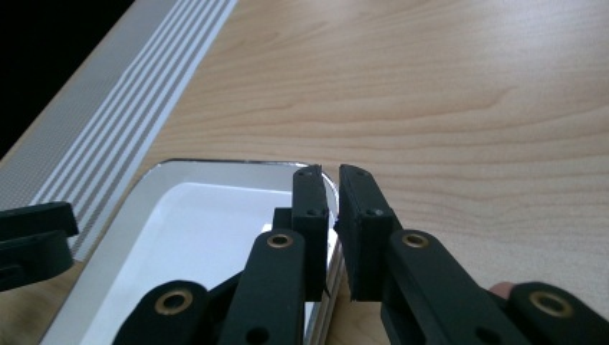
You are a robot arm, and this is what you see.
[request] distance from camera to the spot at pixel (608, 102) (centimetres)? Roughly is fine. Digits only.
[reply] 14
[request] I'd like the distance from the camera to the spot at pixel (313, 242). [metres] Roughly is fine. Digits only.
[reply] 0.08
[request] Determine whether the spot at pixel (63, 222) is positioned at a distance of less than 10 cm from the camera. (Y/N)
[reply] N
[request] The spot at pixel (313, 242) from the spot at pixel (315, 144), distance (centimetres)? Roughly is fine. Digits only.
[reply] 13
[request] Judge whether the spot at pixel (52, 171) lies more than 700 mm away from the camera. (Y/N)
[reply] N
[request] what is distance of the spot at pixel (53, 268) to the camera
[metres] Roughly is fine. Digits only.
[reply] 0.16
